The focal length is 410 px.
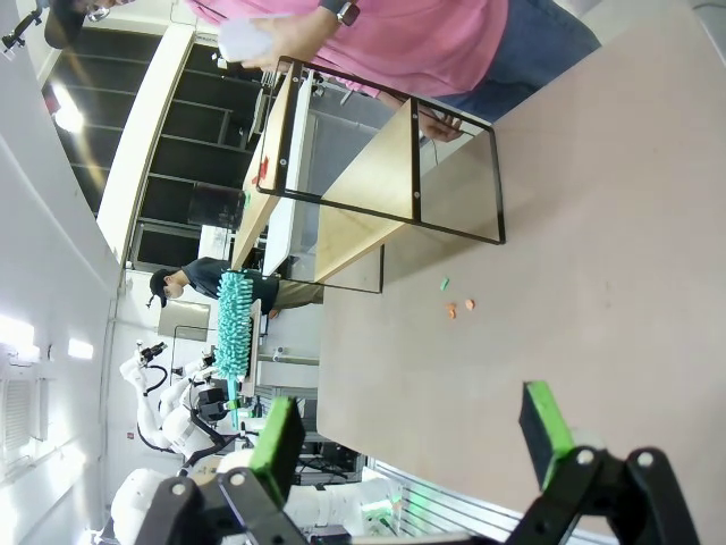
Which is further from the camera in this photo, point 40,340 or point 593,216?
point 40,340

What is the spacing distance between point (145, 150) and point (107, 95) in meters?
1.092

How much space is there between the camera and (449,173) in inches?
28.66

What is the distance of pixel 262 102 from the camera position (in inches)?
187.31

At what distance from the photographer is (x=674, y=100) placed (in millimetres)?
326

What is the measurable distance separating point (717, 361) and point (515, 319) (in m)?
0.285

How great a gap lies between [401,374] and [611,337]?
0.465 m

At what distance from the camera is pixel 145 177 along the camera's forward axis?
14.567ft

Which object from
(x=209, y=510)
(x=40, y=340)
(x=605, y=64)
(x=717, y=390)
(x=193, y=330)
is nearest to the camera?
(x=209, y=510)

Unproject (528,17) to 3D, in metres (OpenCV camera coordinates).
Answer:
(0.273, -0.451, 0.568)

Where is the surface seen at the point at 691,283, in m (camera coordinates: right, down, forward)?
(0.305, 0.002, 0.305)

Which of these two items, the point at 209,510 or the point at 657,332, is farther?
the point at 657,332

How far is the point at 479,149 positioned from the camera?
65.3 centimetres

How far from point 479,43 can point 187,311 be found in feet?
13.164

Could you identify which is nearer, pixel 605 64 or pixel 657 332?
pixel 657 332

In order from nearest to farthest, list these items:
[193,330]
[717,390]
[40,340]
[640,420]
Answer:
[717,390], [640,420], [40,340], [193,330]

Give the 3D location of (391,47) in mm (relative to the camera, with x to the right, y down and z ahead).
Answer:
(38, -382, 600)

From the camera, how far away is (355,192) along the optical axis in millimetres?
643

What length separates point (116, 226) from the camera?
4.225 meters

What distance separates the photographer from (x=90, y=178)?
163.44 inches

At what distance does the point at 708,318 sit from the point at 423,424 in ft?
1.652

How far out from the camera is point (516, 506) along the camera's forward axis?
45.2 cm

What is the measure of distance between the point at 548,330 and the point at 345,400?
65.7 cm
